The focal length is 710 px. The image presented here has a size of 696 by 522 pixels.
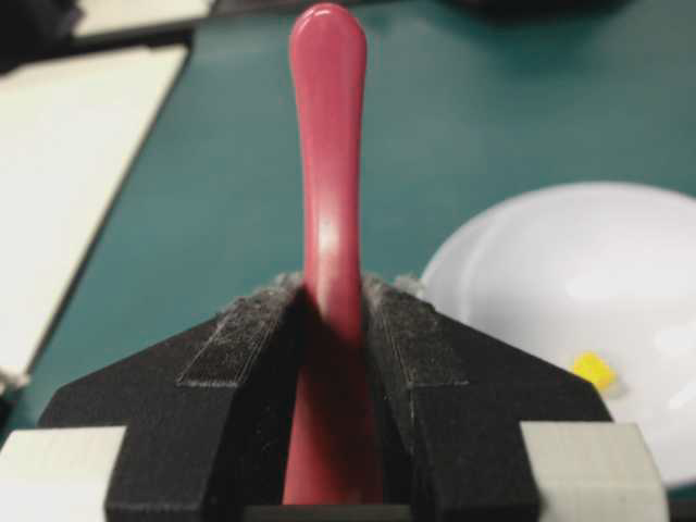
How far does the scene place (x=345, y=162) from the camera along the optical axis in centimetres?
15.6

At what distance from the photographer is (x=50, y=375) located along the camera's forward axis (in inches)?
16.24

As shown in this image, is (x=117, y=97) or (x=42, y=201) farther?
(x=117, y=97)

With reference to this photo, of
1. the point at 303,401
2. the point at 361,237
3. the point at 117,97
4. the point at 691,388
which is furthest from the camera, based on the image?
the point at 117,97

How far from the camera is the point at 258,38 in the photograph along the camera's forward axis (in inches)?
24.16

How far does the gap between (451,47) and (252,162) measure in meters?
0.177

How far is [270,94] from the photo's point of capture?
1.820ft

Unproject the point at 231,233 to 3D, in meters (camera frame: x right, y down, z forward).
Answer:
(-0.073, -0.025, 0.462)

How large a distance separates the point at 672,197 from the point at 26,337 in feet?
1.212

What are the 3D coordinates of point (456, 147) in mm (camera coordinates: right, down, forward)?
(74, -81, 465)

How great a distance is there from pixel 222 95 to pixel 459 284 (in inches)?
12.79

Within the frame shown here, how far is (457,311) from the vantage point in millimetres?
319

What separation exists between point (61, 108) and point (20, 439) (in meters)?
0.608

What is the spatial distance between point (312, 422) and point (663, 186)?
12.73 inches

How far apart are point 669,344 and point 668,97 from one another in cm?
20.6

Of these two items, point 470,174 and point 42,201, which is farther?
point 42,201

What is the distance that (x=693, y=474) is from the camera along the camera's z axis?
229 mm

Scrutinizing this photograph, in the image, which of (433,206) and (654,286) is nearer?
(654,286)

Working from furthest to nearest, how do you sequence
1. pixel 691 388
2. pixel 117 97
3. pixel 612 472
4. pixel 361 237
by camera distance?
pixel 117 97, pixel 361 237, pixel 691 388, pixel 612 472

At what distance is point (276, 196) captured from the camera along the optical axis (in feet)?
1.558

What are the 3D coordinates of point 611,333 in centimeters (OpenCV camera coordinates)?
(12.6, 2.9, 33.3)

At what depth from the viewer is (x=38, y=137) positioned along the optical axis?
59.6 centimetres

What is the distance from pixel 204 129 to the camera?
544 millimetres
